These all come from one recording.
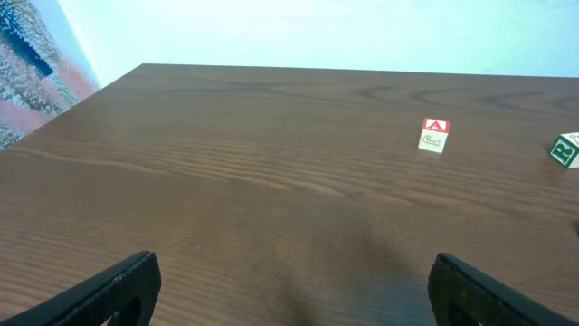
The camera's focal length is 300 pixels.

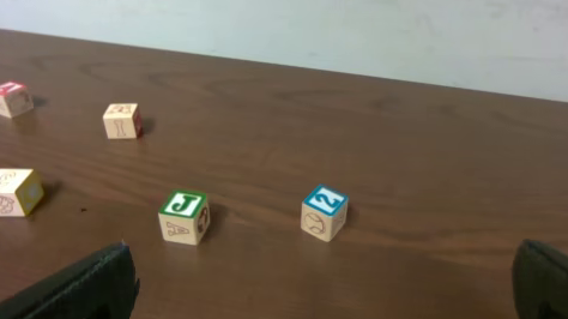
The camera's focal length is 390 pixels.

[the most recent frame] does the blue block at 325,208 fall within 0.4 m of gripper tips yes
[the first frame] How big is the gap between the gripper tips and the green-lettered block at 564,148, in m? approximately 0.397 m
